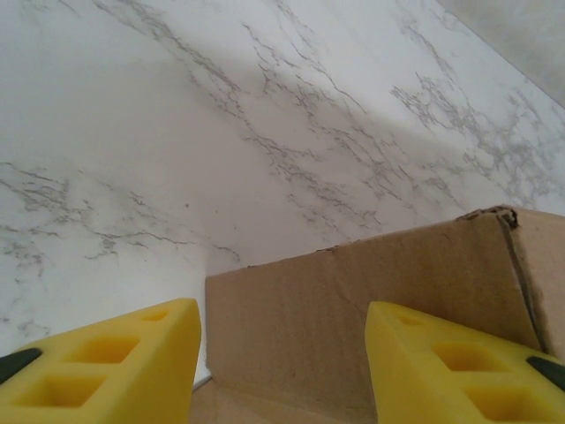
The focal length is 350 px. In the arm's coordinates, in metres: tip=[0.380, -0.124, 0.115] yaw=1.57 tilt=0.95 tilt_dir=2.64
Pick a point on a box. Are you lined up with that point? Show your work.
Box: at (287, 358)
Going straight down, the gripper lands at: (172, 311)
Error right in the image ≈ 0.025 m
Error up in the image ≈ -0.015 m
Image right, in the arm's axes = (cos(yaw), sin(yaw)) = (cos(1.57), sin(1.57)) = (0.001, 1.000)
Image up, in the arm's axes = (-sin(yaw), cos(yaw)) = (-1.000, 0.001)
Move = error right × image right + error up × image up = 0.025 × (0.001, 1.000) + (-0.015) × (-1.000, 0.001) = (0.015, 0.025) m
Goal = tip + move = (0.380, -0.124) + (0.015, 0.025) = (0.395, -0.099) m
Distance to move = √(0.015² + 0.025²) = 0.029 m
Lined up (within 0.02 m)? 0.029 ≥ 0.02, so no
